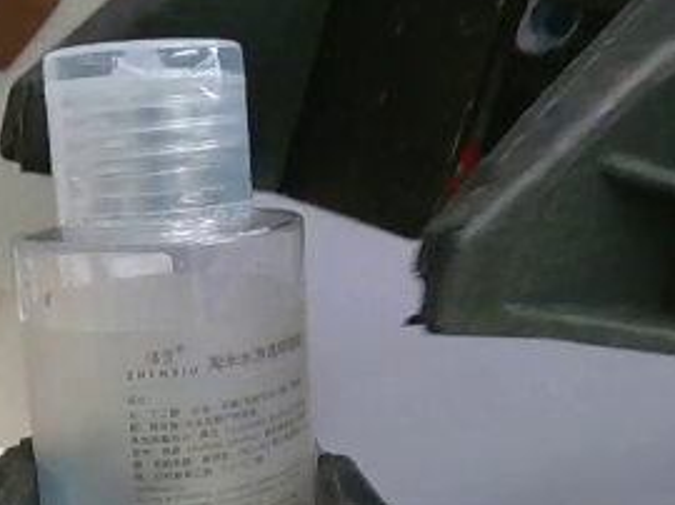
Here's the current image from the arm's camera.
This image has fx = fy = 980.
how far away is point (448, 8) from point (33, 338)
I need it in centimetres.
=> About 11.3 centimetres.
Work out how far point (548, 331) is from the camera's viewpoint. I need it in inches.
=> About 5.2 inches.
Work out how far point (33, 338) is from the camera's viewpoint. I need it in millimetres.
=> About 126 millimetres.
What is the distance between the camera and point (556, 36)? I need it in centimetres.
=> About 20.1 centimetres.
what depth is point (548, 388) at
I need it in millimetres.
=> About 775 millimetres.
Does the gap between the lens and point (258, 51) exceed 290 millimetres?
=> Nope.
